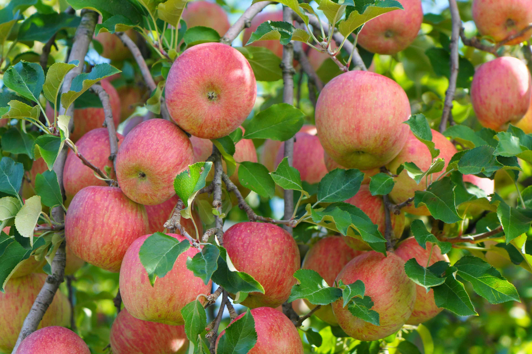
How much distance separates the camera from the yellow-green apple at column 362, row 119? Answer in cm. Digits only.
64.4

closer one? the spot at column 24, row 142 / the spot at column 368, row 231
spot at column 368, row 231

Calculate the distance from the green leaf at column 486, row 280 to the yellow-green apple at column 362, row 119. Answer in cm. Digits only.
18.1

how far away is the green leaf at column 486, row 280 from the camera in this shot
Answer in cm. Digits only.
58.8

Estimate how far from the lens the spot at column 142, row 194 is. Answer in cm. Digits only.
61.7

